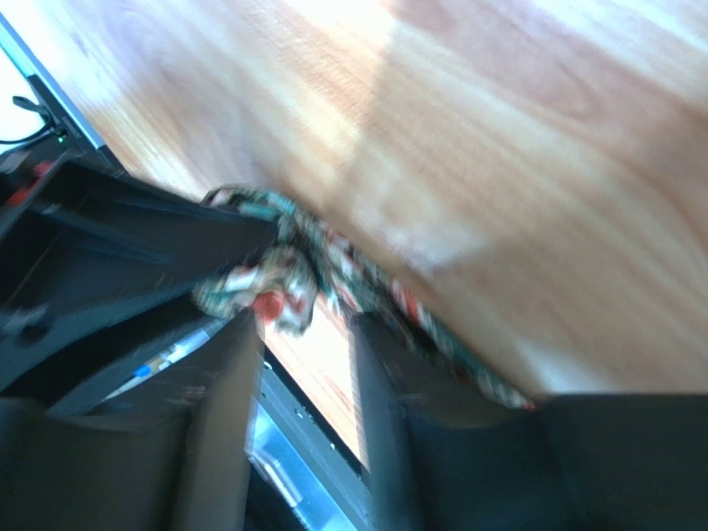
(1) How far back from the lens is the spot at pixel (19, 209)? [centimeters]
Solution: 13.9
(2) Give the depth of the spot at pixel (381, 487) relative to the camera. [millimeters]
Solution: 93
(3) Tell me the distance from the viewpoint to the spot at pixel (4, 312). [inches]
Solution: 4.9
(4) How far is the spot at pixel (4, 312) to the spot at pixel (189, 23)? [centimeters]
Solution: 10.7
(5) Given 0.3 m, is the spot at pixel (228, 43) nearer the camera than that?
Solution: Yes
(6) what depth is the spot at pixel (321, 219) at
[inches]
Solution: 6.2
